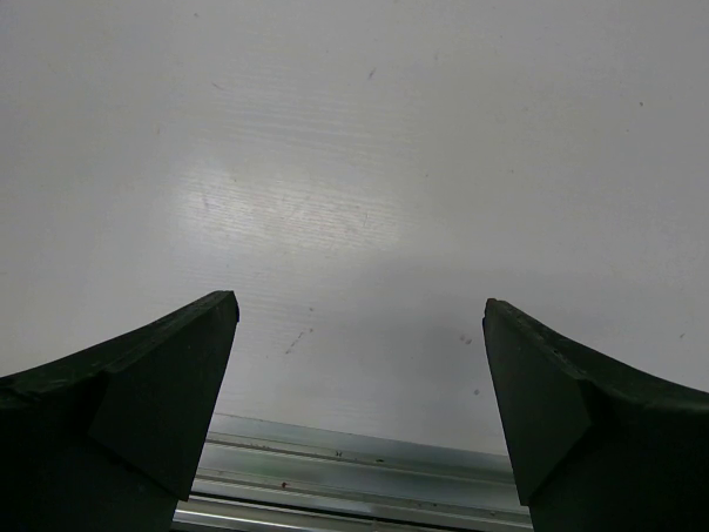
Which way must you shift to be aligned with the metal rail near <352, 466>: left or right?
left
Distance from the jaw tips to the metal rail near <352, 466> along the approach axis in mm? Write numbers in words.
eighteen millimetres
